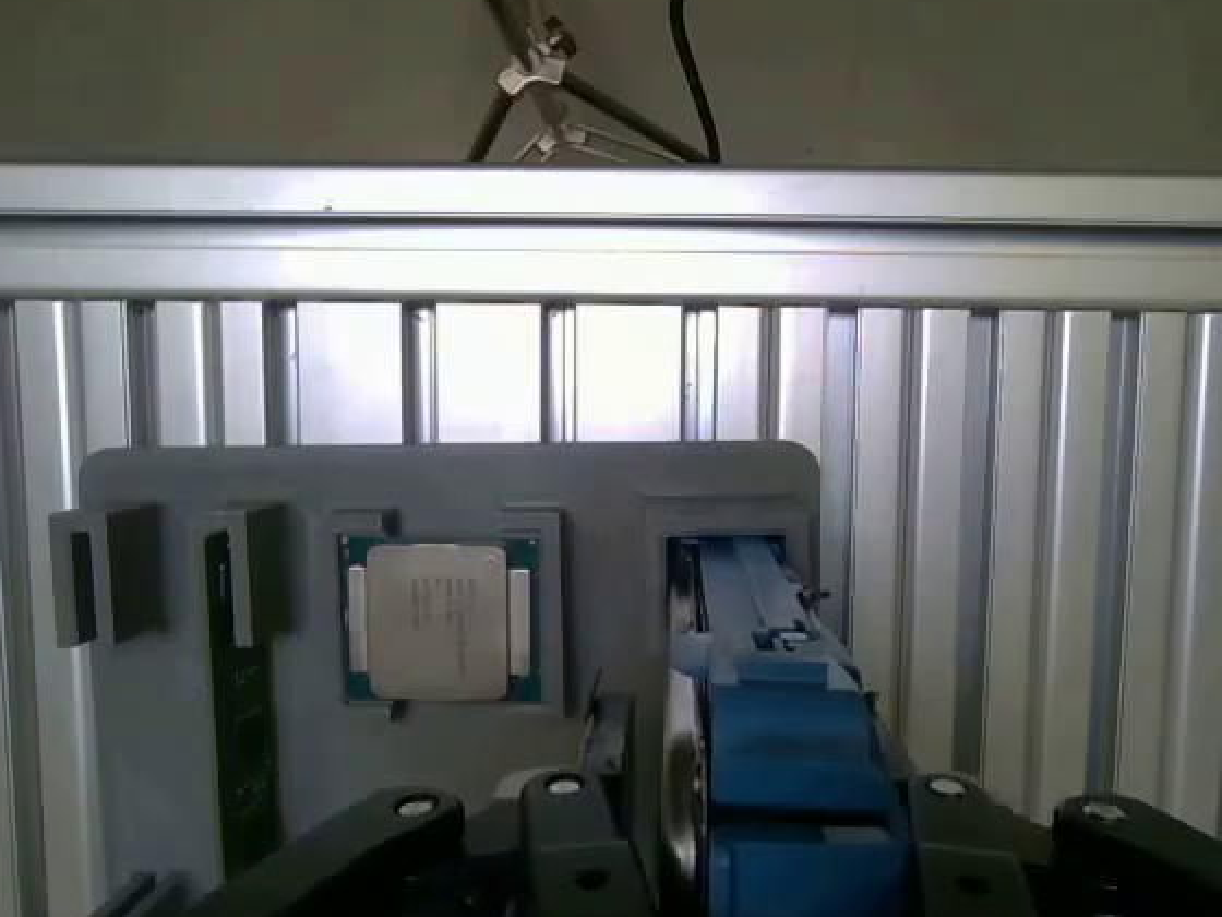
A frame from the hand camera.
- Looking at the picture, what's the actual width of the small square CPU chip in cm? No need to be exact.
= 4
- Tell me the distance between the camera and the blue-framed disk. Report lengths in cm. No need to be exact.
= 10
- How much is the distance from the small square CPU chip at pixel (435, 621) to the blue-framed disk at pixel (784, 752) in cm? No need to be exact.
= 15
